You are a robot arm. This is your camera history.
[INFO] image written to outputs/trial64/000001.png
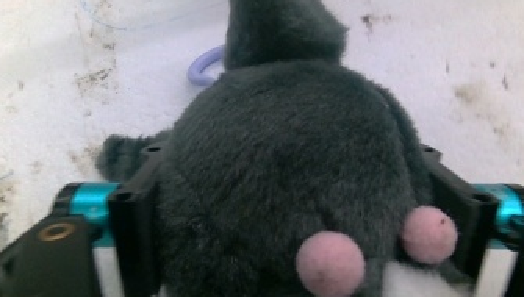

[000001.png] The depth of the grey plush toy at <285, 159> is 6.4 cm.
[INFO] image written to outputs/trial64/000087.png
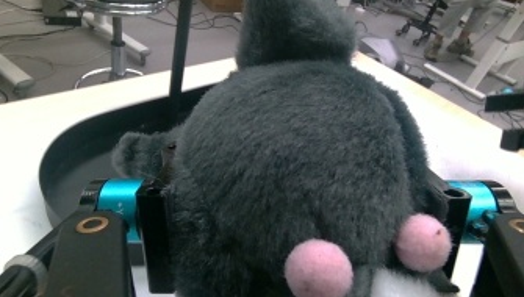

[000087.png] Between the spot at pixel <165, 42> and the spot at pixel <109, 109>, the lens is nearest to the spot at pixel <109, 109>.
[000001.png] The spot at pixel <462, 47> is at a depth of 13.8 cm.
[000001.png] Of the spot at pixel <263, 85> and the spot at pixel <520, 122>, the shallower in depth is the spot at pixel <263, 85>.
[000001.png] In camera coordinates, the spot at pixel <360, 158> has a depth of 6.5 cm.
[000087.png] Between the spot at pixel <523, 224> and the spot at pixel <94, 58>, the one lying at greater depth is the spot at pixel <94, 58>.
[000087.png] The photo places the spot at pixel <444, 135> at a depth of 50.8 cm.
